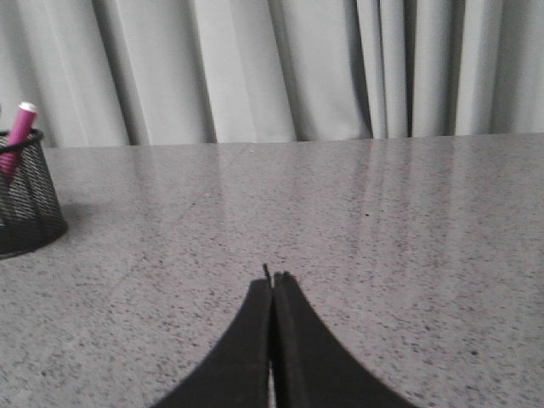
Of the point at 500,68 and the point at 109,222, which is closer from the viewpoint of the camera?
the point at 109,222

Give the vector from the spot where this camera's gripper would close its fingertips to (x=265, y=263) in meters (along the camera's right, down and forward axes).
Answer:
(-0.008, 0.020, 0.203)

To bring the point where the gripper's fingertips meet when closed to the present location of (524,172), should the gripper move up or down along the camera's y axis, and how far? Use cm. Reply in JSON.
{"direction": "up", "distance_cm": 5.5}

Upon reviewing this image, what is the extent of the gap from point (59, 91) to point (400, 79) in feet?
1.873

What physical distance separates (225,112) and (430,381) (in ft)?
1.750

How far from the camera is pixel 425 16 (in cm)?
57.3

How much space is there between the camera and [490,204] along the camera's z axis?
0.377 metres

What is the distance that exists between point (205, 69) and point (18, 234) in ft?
1.253

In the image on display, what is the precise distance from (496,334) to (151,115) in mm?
597

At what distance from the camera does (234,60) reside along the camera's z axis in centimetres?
62.3

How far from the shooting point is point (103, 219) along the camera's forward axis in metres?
0.426

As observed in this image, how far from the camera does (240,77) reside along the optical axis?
63.0 centimetres

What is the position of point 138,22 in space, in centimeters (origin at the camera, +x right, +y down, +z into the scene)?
(-20.4, -25.8, 62.7)

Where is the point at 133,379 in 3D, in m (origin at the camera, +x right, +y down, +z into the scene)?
(-0.076, 0.099, 0.225)

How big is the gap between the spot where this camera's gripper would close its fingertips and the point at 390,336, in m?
0.144

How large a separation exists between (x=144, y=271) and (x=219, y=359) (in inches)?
10.51

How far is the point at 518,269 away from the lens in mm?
283

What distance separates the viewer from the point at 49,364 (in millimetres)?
241

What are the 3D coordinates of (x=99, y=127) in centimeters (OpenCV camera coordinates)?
(-29.9, -11.6, 71.0)

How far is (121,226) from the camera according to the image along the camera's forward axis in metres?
0.406

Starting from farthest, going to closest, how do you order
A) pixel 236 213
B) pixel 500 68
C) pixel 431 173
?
1. pixel 500 68
2. pixel 431 173
3. pixel 236 213

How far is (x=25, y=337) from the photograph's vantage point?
26.4 cm

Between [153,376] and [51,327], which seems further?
[51,327]

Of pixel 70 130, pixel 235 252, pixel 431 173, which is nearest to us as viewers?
pixel 235 252

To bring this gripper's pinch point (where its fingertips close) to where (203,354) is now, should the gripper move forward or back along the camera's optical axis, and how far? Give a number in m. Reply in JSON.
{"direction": "forward", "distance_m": 0.120}

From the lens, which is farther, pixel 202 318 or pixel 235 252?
pixel 235 252

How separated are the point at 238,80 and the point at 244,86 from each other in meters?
0.013
